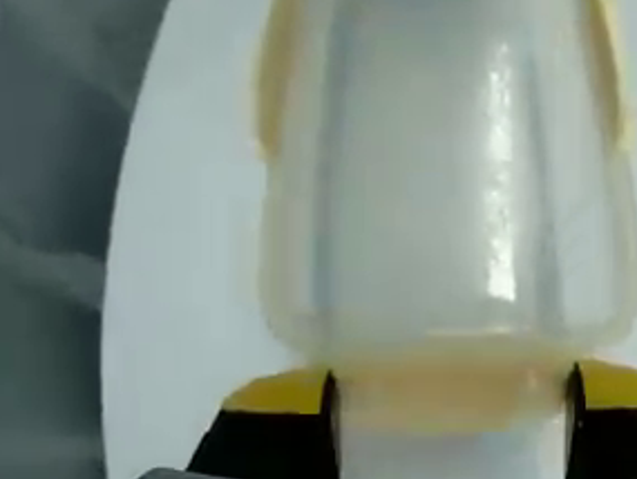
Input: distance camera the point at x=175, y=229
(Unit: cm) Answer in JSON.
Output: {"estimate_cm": 24.8}
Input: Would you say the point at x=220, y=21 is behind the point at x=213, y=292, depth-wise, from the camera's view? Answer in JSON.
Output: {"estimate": true}
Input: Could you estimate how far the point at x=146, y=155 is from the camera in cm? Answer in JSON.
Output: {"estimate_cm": 26.3}
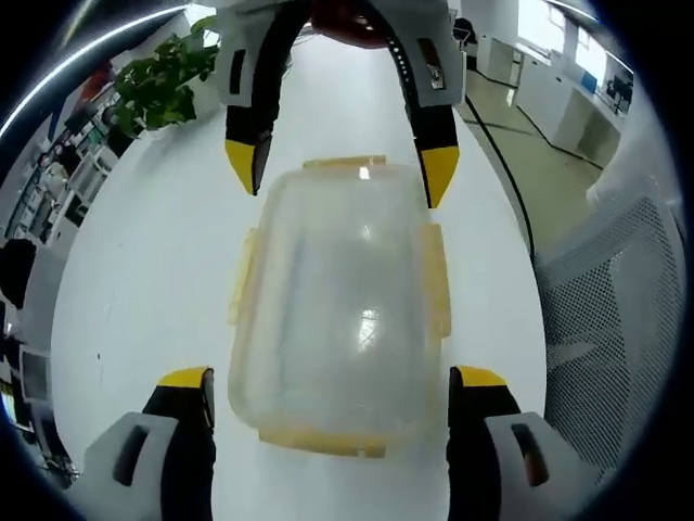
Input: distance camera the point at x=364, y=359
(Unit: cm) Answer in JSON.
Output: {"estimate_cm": 16.8}
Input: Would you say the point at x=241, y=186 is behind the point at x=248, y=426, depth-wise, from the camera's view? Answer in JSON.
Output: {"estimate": true}
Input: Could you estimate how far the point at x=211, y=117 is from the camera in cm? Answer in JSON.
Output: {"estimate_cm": 43.1}
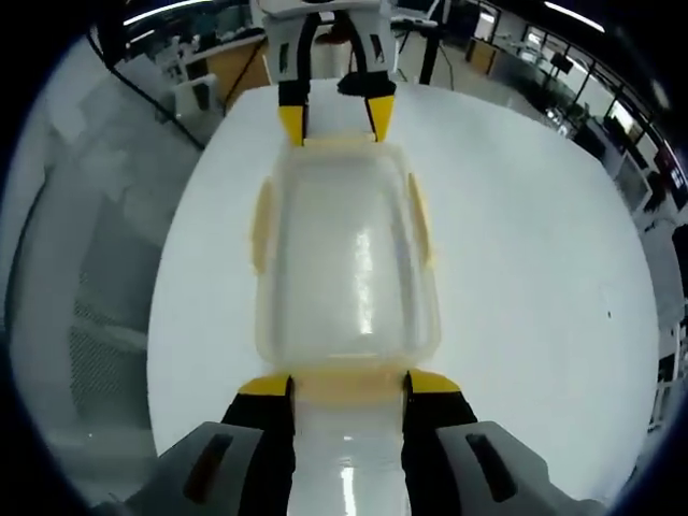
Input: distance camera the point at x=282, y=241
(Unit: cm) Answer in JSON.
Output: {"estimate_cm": 16.9}
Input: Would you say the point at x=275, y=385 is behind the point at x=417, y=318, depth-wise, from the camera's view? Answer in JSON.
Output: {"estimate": false}
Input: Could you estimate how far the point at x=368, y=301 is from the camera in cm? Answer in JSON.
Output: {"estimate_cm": 15.1}
